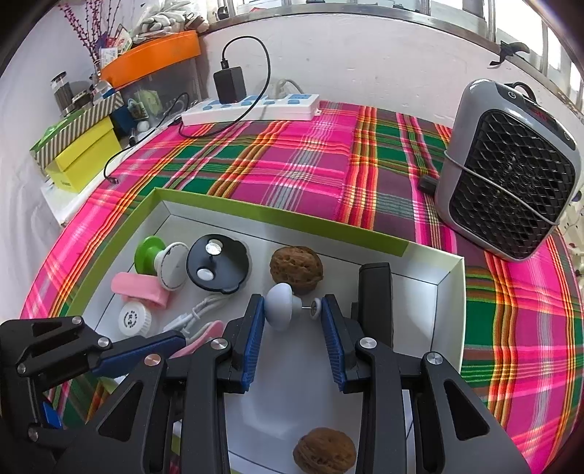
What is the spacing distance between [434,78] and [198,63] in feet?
1.79

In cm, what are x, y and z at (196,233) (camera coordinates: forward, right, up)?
(17.7, -7.8, 0.9)

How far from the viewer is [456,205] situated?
134 mm

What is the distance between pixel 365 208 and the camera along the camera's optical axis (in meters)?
0.18

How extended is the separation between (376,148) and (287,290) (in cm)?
22.0

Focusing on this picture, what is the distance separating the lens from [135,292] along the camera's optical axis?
12.0 cm

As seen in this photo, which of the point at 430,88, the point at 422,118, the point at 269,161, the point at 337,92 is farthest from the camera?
the point at 337,92

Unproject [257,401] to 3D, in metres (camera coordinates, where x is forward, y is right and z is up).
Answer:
(0.100, -0.018, -0.086)

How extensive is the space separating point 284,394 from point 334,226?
0.329ft

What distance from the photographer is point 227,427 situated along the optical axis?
0.09m

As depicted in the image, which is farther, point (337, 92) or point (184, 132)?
point (337, 92)

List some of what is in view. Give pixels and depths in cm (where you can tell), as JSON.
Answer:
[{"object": "walnut", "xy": [296, 269], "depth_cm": 12.4}, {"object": "orange bin", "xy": [153, 55]}, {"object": "pale mushroom-shaped knob", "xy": [279, 308], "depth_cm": 10.6}, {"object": "black block", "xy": [376, 292], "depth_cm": 10.7}]

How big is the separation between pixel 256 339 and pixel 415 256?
0.328 ft

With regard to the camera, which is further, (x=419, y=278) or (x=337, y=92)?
(x=337, y=92)

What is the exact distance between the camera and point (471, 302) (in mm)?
119

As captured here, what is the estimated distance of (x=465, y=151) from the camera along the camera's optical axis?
107 millimetres

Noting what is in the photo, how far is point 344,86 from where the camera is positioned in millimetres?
361

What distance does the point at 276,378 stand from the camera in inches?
4.26
